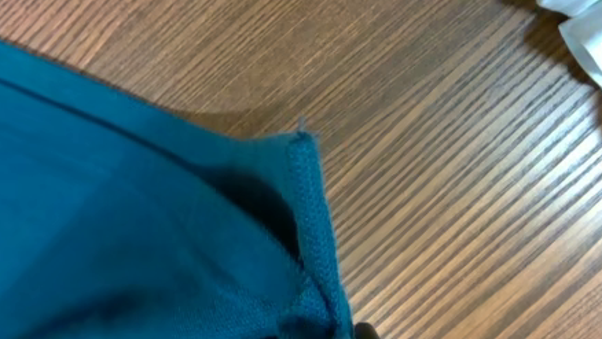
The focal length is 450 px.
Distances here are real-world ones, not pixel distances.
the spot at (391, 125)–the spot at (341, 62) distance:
39 millimetres.
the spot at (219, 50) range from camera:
212 millimetres.
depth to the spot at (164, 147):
219 millimetres.
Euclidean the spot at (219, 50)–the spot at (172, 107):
35 millimetres.
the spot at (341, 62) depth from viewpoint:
213 millimetres.
